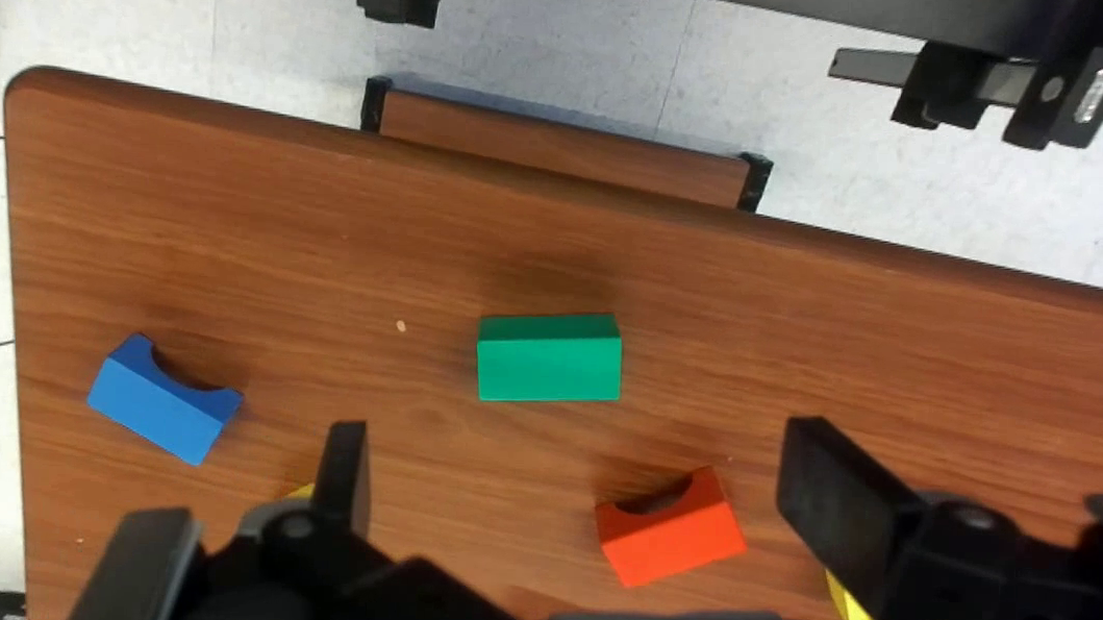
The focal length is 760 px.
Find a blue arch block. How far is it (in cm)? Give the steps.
Location: (156, 405)
Edge pixels: (103, 363), (219, 433)
Size in pixels = sqrt((219 - 103)^2 + (433 - 363)^2) = 135 px
Real size ≈ 6.1 cm
Depth = focal length * real size / size in pixels = 760 * 6.1 / 135 = 34.3 cm
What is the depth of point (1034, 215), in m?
1.00
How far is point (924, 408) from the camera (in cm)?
34.2
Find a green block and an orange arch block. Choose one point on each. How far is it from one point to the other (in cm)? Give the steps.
Green block: at (550, 357), depth ≈ 32.1 cm
Orange arch block: at (673, 534), depth ≈ 34.5 cm
Gap across the image ≈ 9.9 cm
Depth gap = 34.5 - 32.1 = 2.4 cm
Straight-line distance = sqrt(gap across the image^2 + depth gap^2) = sqrt(9.9^2 + 2.4^2) = 10.2 cm
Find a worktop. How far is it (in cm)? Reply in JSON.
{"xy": [252, 224], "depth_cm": 34.7}
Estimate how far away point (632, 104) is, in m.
1.02
